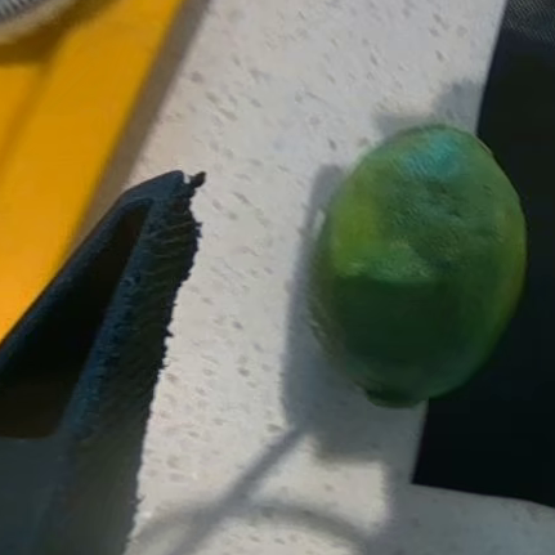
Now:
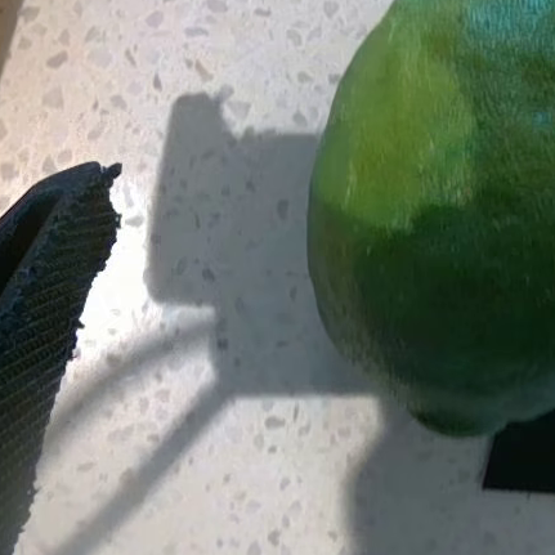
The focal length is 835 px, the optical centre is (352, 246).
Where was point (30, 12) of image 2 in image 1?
[145, 159]
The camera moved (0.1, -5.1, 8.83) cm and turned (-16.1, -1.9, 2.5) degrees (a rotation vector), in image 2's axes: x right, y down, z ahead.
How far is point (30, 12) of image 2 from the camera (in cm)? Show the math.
Match in image 1: (145, 159)
Lens distortion: small
With the camera's turn undone = (145, 159) rotated by (16.1, 1.9, -2.5) degrees = (152, -81)
Shift in x = 152 - 30 = 122 px
Pixels from centre = 152 - 352 = -200 px
Depth = (focal length · move right - pixels from centre · move ahead) / shift = (835 · 0.1 - (-200) · 8.83) / 122 = (83.5 - (-1766)) / 122 = 1849.5 / 122 = 15.2 cm
